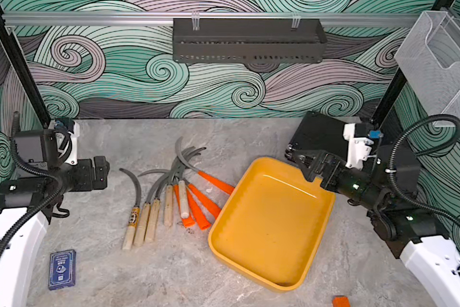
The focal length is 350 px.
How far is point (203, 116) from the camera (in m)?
1.271
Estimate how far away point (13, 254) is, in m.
0.454
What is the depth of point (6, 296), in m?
0.420
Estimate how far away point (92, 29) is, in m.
1.020
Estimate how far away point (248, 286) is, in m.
0.869
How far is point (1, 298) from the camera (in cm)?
41.9
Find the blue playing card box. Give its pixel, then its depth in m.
(63, 263), 0.884 m
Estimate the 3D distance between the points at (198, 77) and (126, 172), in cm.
38.5
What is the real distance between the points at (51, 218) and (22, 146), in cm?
12.7
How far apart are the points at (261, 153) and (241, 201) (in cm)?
21.4
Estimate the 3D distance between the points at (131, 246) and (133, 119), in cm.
49.7
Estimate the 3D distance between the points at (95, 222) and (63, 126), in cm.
39.9
